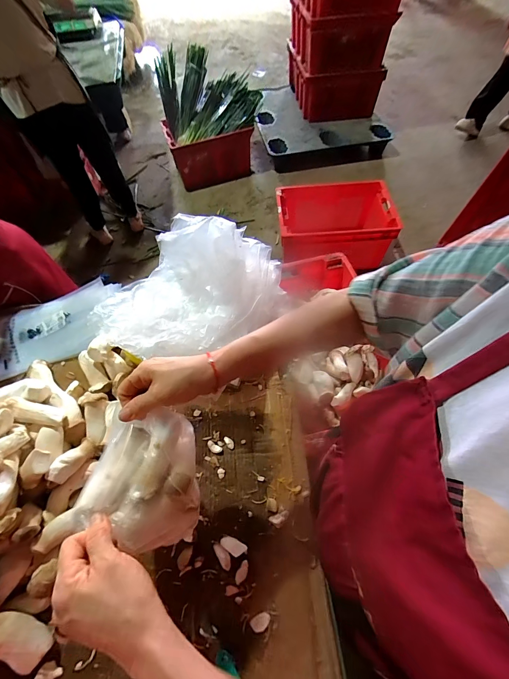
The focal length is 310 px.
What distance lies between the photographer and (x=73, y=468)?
17.53 inches

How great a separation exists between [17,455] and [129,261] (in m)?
1.501

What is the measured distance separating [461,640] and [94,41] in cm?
269.8

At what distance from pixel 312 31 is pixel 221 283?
2.216m

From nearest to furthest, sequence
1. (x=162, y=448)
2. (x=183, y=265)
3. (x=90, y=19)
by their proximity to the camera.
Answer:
(x=162, y=448), (x=183, y=265), (x=90, y=19)

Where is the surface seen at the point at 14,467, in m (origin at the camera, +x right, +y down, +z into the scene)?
(-0.340, 0.181, 0.432)

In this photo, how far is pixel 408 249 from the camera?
190.5 cm

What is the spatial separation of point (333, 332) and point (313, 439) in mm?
452

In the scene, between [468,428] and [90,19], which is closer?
[468,428]

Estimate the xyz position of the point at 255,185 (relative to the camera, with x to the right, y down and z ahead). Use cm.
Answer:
(0.8, -109.5, 217.7)

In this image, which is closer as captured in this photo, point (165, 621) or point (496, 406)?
point (496, 406)

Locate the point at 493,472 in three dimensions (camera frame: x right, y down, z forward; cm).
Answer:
(15.7, 8.7, 20.1)

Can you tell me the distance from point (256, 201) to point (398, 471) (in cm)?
215.2

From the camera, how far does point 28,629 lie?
1.295ft

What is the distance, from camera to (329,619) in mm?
416

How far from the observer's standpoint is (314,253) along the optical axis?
5.313 feet

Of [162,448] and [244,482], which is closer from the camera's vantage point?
[162,448]

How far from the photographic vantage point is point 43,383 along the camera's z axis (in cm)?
52.0

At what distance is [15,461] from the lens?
0.437 meters

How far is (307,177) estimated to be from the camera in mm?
2191

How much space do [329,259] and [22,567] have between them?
101.4 cm

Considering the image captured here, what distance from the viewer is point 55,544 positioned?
416 mm

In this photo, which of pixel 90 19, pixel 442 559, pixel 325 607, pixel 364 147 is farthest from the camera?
pixel 364 147
